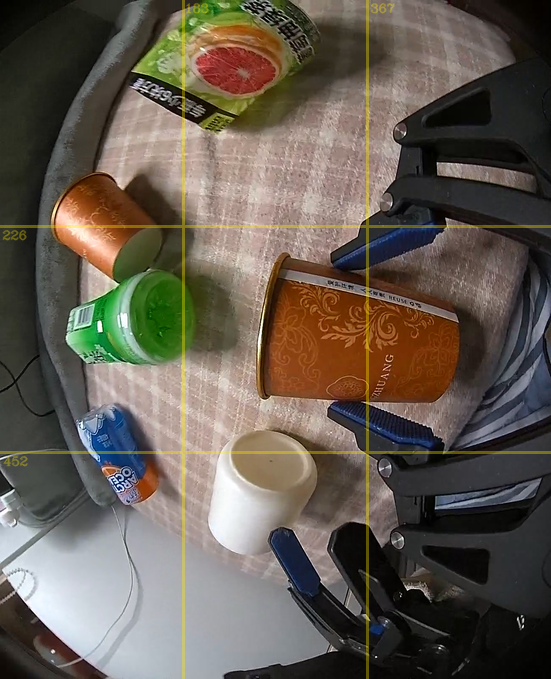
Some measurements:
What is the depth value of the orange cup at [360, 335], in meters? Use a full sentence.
In this image, the depth of the orange cup at [360, 335] is roughly 0.090 m.

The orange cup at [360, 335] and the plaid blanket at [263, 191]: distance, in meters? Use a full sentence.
The plaid blanket at [263, 191] lies at a distance from the orange cup at [360, 335] of about 0.112 m.

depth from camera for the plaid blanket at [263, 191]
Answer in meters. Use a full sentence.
The z-distance from the camera to the plaid blanket at [263, 191] is 0.145 m.

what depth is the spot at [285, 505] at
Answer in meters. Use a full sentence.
Measured from the camera, the spot at [285, 505] is 0.137 m away.

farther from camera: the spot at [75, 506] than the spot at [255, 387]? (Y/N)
Y.

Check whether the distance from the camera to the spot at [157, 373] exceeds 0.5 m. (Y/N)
N.

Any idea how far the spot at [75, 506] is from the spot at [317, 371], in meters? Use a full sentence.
As the crow flies, the spot at [75, 506] to the spot at [317, 371] is 0.620 m.

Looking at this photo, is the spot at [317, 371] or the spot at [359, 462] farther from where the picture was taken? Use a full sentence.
In this photo, of the spot at [317, 371] and the spot at [359, 462], the more distant one is the spot at [359, 462].

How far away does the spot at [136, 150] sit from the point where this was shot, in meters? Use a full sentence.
From where the picture was taken, the spot at [136, 150] is about 0.170 m away.

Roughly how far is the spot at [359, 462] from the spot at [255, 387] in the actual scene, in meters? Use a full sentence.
The estimated distance from the spot at [255, 387] to the spot at [359, 462] is 0.099 m.

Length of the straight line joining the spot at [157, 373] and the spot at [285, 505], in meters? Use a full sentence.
The direct distance between the spot at [157, 373] and the spot at [285, 505] works out to 0.164 m.

